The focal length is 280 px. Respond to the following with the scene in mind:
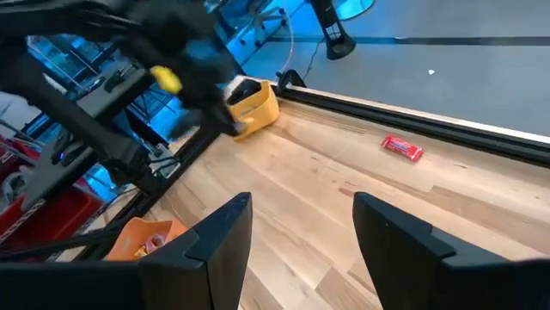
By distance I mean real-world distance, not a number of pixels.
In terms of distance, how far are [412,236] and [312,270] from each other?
1.117 ft

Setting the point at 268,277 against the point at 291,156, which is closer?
the point at 268,277

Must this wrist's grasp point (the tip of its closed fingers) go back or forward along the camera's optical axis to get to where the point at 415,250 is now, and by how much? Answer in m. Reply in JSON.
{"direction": "back", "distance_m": 0.042}

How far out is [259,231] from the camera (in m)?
0.469

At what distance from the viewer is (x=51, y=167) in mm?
1096

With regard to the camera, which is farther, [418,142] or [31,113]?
[31,113]

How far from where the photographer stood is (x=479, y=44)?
1624mm

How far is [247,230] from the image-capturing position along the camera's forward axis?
0.093 meters

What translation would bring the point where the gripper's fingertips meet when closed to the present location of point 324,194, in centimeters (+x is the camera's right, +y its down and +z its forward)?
(5.9, 4.3, 34.1)

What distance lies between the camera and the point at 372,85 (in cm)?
187.0

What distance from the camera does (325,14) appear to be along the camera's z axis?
213.8 cm

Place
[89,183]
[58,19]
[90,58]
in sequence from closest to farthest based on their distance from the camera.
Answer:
1. [58,19]
2. [89,183]
3. [90,58]

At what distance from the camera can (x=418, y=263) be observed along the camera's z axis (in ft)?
0.216

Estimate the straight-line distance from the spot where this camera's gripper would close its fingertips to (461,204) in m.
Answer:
0.312

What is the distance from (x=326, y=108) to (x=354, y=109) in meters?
0.073

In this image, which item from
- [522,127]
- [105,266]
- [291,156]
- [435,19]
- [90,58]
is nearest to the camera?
[105,266]

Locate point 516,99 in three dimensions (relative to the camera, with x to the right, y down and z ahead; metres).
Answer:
(1.103, -0.263, 1.298)

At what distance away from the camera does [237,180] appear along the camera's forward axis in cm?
58.2

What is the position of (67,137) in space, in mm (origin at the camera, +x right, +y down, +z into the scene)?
(-823, -71, 1070)

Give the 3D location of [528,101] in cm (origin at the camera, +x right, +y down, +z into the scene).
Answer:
(113.0, -24.9, 126.6)

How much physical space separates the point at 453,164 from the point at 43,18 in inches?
22.54

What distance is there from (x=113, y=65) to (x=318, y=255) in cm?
120.2

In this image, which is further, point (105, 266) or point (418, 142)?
point (418, 142)

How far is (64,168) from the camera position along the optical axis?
1.009m

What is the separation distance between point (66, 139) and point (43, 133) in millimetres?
1489

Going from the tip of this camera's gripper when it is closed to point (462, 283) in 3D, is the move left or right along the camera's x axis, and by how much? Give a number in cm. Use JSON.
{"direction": "right", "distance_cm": 2.4}

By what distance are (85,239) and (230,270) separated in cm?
69.8
